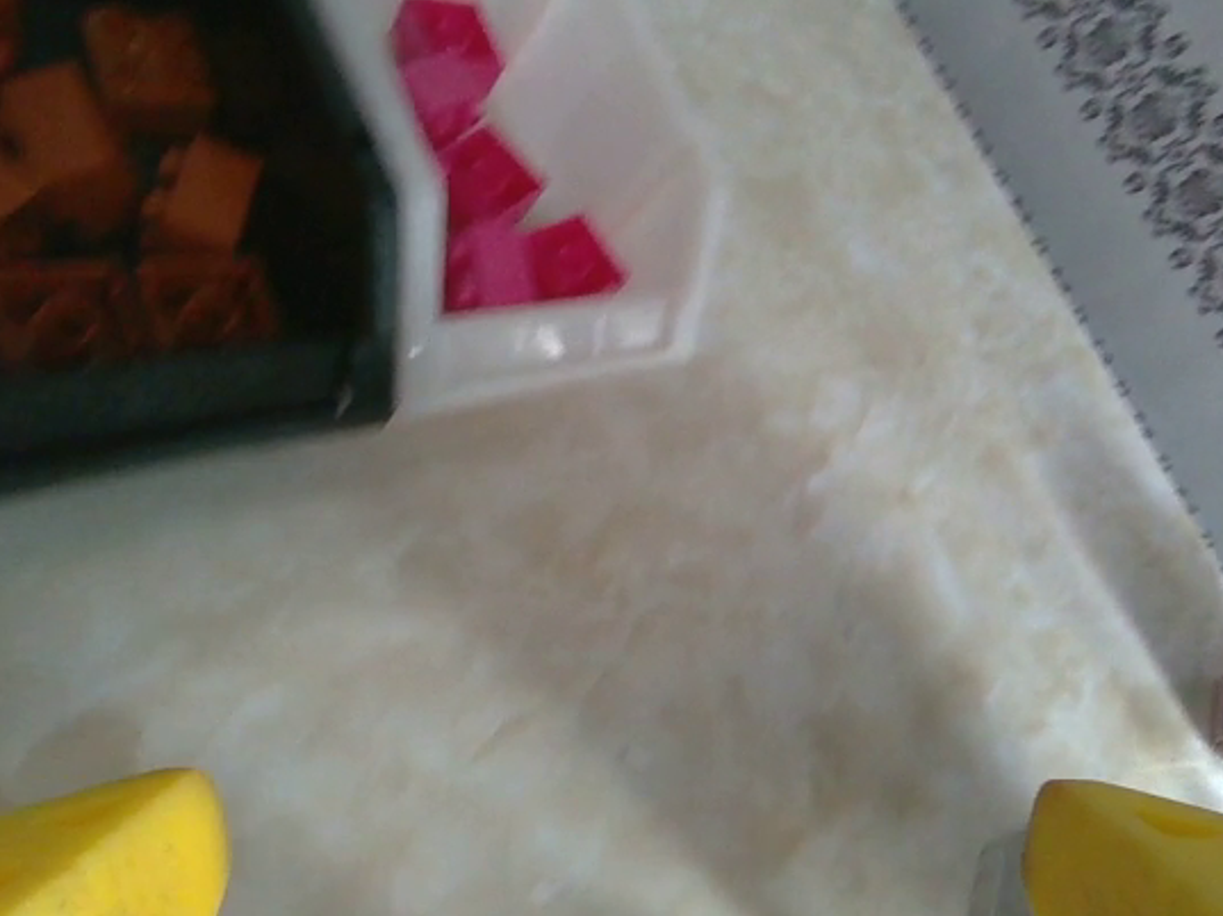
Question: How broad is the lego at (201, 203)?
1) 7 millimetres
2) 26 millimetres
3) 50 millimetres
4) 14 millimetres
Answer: 2) 26 millimetres

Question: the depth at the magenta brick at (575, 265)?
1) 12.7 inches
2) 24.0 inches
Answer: 1) 12.7 inches

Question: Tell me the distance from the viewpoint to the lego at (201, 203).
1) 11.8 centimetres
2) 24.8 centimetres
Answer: 2) 24.8 centimetres

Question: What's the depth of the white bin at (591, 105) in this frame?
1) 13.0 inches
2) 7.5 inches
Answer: 1) 13.0 inches

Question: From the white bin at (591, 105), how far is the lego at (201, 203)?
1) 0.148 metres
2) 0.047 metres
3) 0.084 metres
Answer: 1) 0.148 metres

